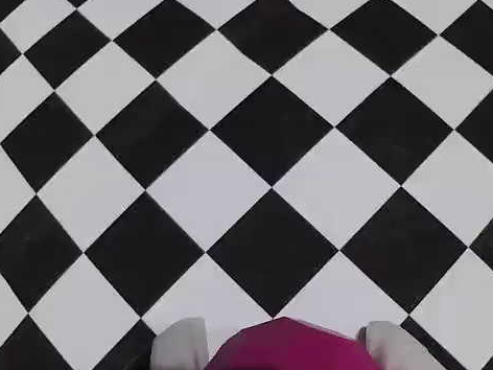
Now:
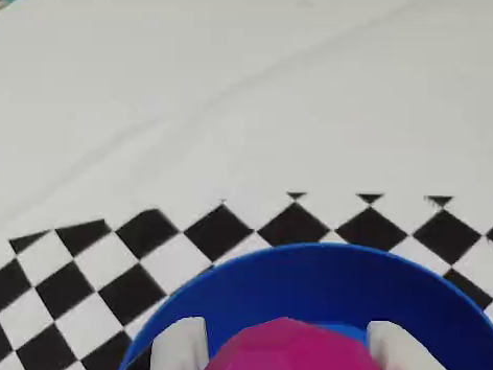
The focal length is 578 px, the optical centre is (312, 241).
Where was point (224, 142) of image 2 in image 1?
out of view
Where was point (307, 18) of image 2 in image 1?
out of view
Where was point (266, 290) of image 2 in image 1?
out of view
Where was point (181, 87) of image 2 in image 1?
out of view
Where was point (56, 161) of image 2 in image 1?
out of view
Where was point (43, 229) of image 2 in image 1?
out of view
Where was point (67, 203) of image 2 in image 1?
out of view
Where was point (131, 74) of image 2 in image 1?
out of view
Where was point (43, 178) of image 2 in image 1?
out of view
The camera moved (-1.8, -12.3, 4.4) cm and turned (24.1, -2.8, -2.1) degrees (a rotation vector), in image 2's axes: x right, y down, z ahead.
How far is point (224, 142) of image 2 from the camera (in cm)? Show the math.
In image 1: out of view, so can't triangulate
Estimated depth ≈ 24.1 cm
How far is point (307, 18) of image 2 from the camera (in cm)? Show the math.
In image 1: out of view, so can't triangulate
Estimated depth ≈ 30.8 cm
